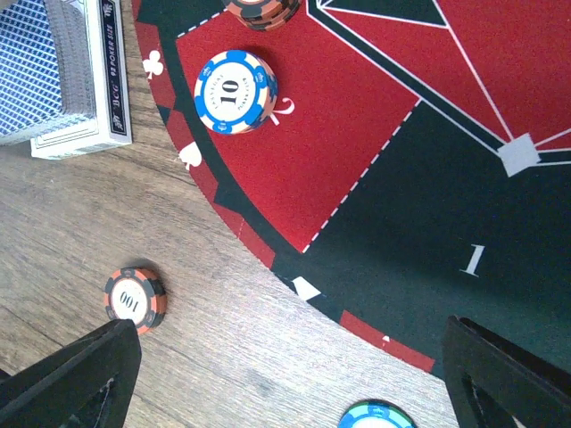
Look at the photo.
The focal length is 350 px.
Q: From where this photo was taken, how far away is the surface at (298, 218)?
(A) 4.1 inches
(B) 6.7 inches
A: (B)
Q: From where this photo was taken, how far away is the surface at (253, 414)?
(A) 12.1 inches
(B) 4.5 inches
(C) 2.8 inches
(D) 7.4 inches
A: (D)
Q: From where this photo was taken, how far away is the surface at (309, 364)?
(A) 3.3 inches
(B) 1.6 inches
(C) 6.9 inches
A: (C)
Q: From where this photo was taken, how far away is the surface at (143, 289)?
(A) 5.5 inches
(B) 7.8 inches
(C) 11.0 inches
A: (B)
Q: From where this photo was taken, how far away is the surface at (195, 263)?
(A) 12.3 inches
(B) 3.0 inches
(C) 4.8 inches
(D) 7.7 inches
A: (D)
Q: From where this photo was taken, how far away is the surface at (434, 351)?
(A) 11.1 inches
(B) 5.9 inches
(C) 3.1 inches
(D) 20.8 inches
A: (B)
